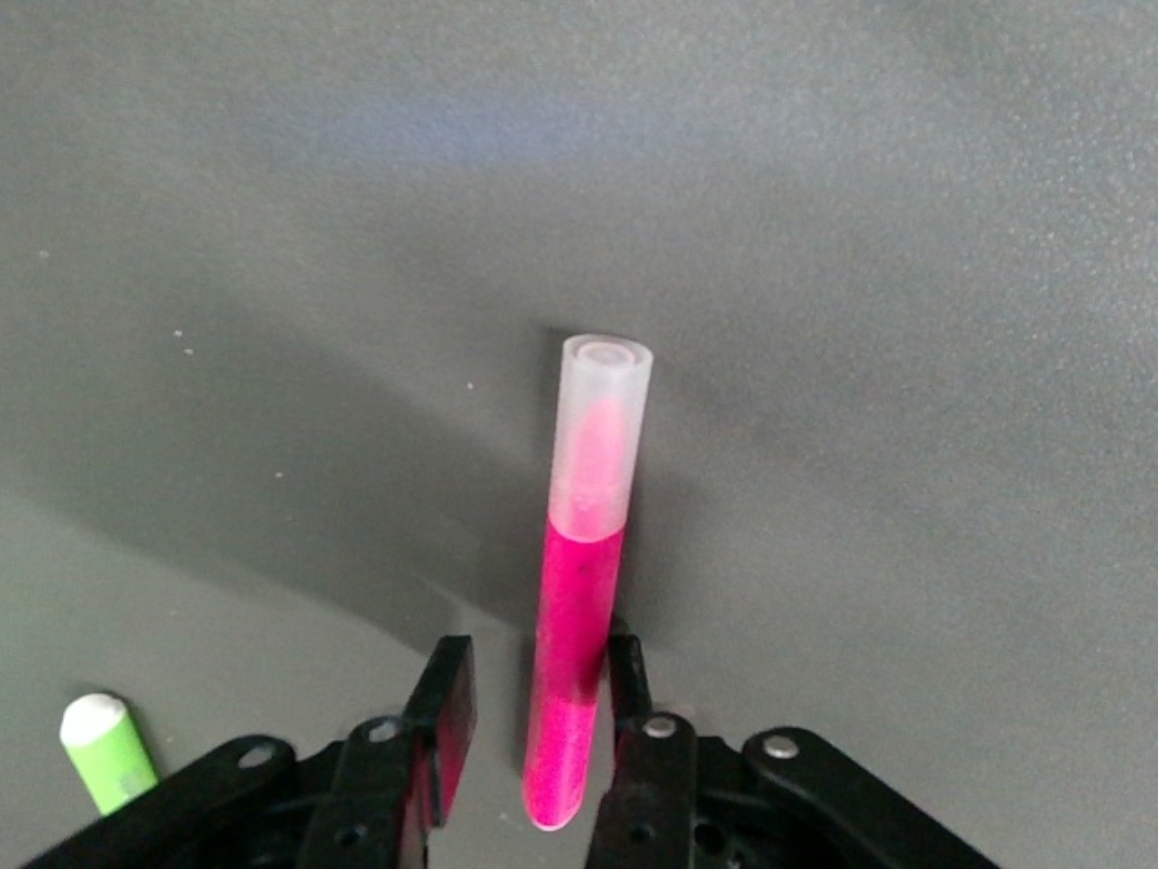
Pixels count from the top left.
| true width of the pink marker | 1.5 cm. |
